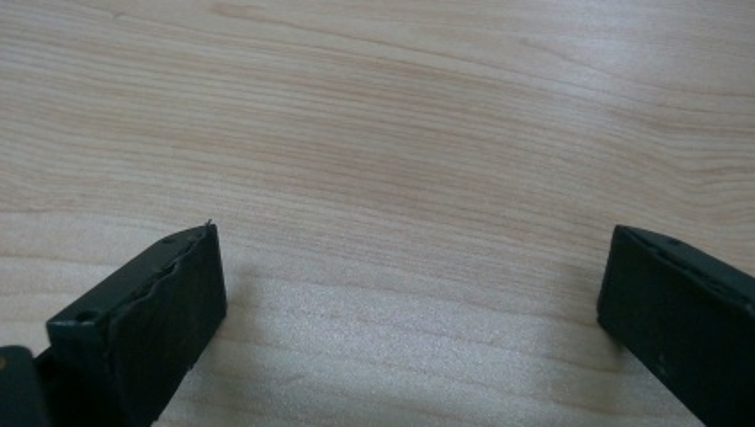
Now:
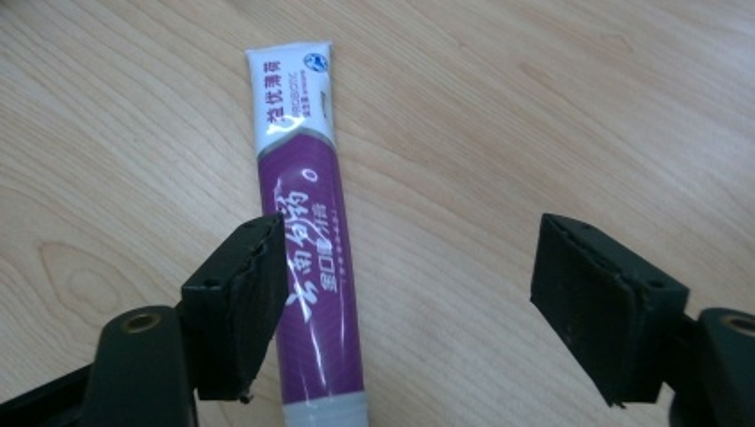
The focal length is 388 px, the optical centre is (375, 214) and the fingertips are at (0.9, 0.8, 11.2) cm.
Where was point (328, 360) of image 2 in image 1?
out of view
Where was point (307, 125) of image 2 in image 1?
out of view
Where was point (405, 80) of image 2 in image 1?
[26, 95]
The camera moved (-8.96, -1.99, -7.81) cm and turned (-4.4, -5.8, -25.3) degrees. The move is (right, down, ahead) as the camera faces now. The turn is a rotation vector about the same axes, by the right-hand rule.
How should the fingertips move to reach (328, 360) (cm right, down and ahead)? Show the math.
Match in image 1: out of view, so can't triangulate
Depth: about 14.3 cm
Right of the camera = (x - centre x) * depth / focal length = (328 - 375) * 14.3 / 388 = -1.7 cm
Down from the camera = (y - centre y) * depth / focal length = (360 - 214) * 14.3 / 388 = 5.4 cm
From the fingertips = (right, down, depth) - fingertips = (-1.7, 5.4, 14.3) - (0.9, 0.8, 11.2) = (-2.6, 4.6, 3.1) cm
Would closing now pinch that exact spot? no
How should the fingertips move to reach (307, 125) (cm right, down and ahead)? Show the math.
Match in image 1: out of view, so can't triangulate
Depth: about 17.3 cm
Right of the camera = (x - centre x) * depth / focal length = (307 - 375) * 17.3 / 388 = -3.0 cm
Down from the camera = (y - centre y) * depth / focal length = (125 - 214) * 17.3 / 388 = -4.0 cm
From the fingertips = (right, down, depth) - fingertips = (-3.0, -4.0, 17.3) - (0.9, 0.8, 11.2) = (-3.9, -4.8, 6.1) cm
Would closing now pinch that exact spot? no
